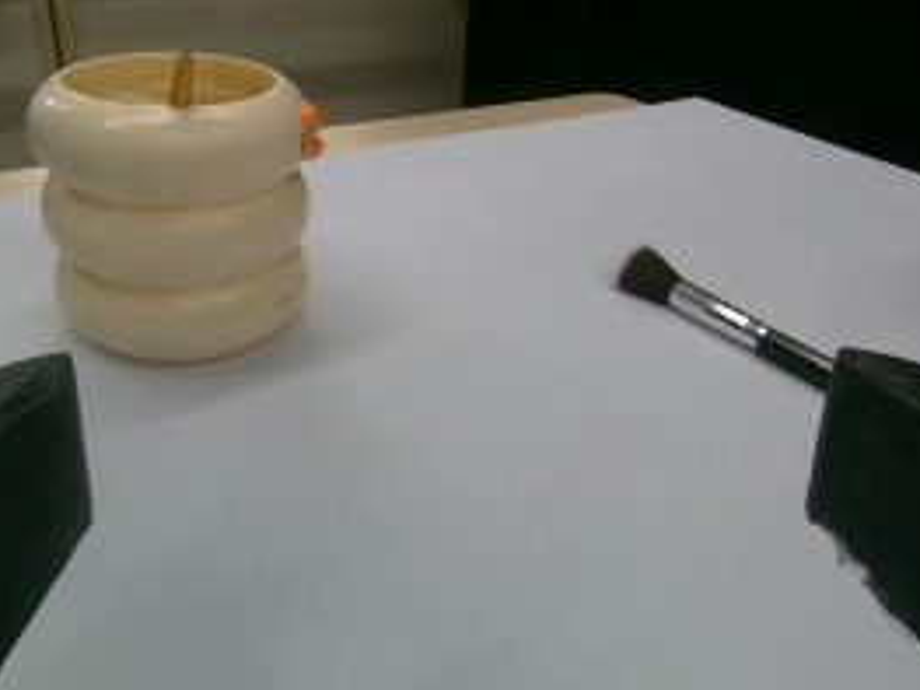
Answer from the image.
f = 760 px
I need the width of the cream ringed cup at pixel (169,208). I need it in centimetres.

9.8 centimeters.

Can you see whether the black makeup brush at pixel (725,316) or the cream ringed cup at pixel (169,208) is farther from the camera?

The black makeup brush.

